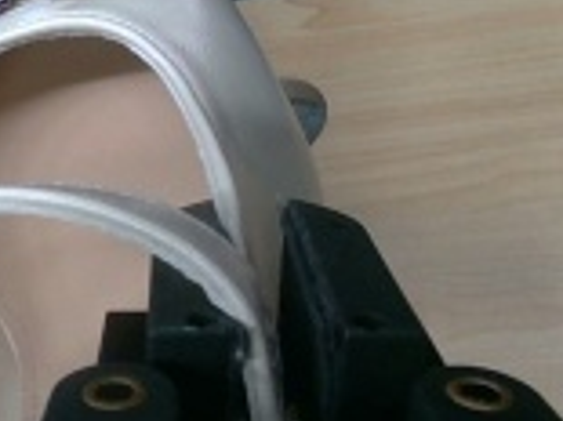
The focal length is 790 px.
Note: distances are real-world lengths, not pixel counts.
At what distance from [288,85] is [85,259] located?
0.927 ft

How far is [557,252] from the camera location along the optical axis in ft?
1.06

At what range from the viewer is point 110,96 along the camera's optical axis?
15.8cm

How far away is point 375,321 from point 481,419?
0.047 ft

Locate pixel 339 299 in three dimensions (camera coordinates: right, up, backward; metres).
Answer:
(0.006, -0.009, -0.083)

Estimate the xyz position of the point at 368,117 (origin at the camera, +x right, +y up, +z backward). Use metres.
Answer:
(0.039, 0.043, -0.380)

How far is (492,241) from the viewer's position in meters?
0.33

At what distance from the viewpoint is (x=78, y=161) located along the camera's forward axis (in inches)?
5.92

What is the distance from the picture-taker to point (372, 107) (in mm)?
382

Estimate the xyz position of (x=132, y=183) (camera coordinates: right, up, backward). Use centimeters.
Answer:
(-2.9, 0.5, -14.9)

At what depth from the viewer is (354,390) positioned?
0.253 ft

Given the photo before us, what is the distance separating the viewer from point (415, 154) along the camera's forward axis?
0.36 meters

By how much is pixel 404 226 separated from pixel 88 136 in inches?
8.43

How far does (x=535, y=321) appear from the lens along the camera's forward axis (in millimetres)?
313

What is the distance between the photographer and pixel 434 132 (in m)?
0.37
